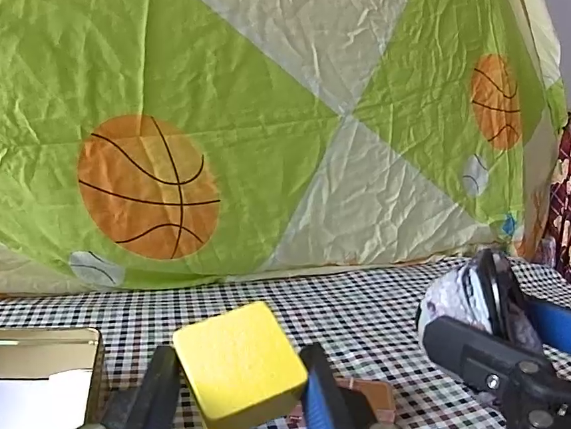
Estimate the camera's range to the yellow block at 247,376. Report lengths in centimetres. Roughly is fine.
~10 cm
Estimate the camera's range to the basketball-print sheet at 47,46. Report lengths in centimetres. Roughly is fine.
~35 cm
Wider than 5 cm? I mean the yellow block at 247,376. (Y/N)
N
Please estimate how far the basketball-print sheet at 47,46 lies from the yellow block at 247,376. Report lengths in centimetres. Roughly is fine.
~40 cm
